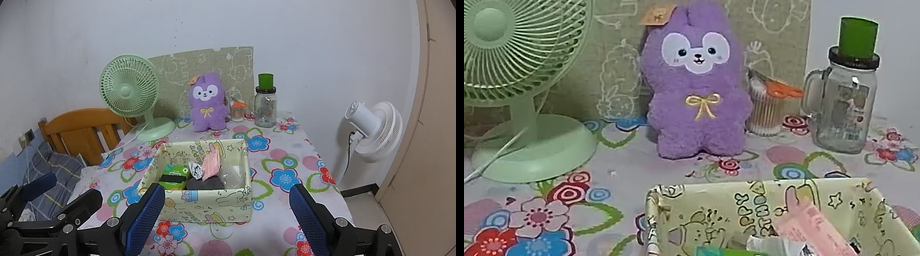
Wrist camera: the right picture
Estimate the plush rabbit @ (694, 91)'s real width, not how big it looks in the image. Use mm. 129 millimetres
